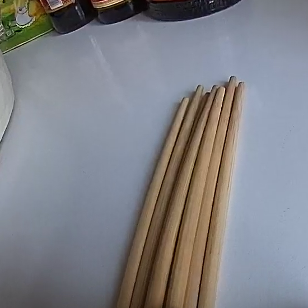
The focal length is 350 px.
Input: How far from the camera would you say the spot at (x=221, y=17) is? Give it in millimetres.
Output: 288 millimetres
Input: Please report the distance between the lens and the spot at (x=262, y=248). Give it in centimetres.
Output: 14 centimetres
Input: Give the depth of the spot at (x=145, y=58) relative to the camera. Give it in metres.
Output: 0.28 metres
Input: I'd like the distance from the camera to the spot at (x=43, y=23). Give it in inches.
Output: 17 inches
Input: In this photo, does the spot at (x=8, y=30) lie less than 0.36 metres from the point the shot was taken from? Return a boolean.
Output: false
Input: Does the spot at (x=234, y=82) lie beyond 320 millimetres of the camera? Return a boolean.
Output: false
